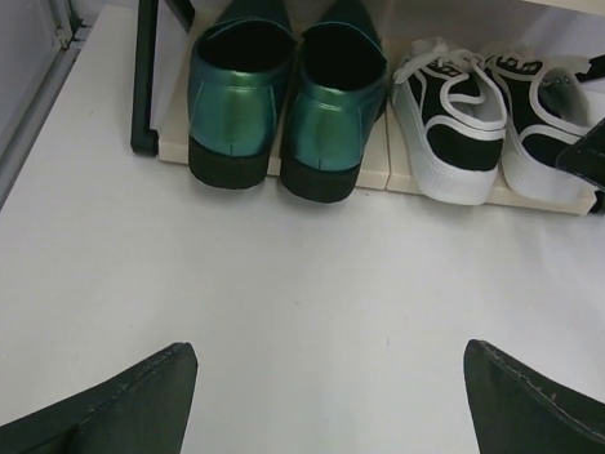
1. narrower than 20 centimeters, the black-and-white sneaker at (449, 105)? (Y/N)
Y
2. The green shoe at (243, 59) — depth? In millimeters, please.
437 millimeters
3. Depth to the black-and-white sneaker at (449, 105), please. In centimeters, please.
44.9 centimeters
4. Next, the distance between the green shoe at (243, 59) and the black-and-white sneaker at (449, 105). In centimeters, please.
18.6 centimeters
